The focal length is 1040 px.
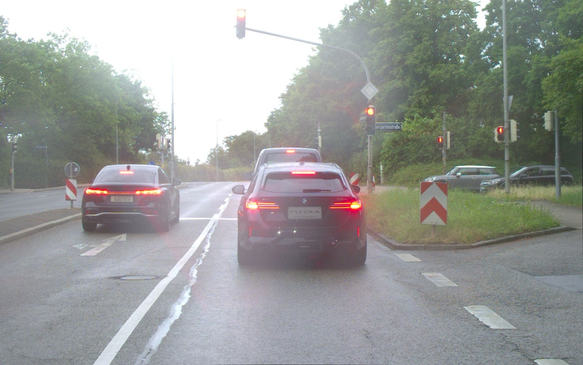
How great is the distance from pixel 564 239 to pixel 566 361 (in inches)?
496

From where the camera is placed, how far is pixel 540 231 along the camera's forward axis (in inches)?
807

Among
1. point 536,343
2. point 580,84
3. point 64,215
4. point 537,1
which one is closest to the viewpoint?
point 536,343

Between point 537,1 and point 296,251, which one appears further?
point 537,1

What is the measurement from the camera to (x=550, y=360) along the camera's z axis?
8.23 metres

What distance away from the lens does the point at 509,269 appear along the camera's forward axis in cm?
1481

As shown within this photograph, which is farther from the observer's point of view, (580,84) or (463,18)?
(463,18)

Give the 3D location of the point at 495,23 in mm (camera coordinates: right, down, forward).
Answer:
(12695, -9508, 64209)

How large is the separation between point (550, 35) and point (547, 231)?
38931mm

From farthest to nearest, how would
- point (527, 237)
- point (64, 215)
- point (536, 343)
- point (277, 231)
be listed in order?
point (64, 215) > point (527, 237) > point (277, 231) > point (536, 343)

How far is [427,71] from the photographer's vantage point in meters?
68.7

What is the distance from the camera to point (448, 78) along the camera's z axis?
6736cm

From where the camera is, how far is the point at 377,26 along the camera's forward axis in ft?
250

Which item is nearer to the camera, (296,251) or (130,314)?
(130,314)

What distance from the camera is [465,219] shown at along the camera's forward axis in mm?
18856

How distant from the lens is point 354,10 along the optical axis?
79747mm

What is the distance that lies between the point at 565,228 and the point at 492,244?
3.60 metres

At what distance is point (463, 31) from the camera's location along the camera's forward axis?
7029cm

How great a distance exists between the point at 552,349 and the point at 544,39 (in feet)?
192

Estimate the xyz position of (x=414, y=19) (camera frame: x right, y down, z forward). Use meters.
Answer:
(8.39, -10.69, 70.19)

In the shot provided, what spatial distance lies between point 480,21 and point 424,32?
4407mm

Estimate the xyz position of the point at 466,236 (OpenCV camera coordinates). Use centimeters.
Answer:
(310, 100, 1818)

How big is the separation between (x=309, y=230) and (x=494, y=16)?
53195 mm
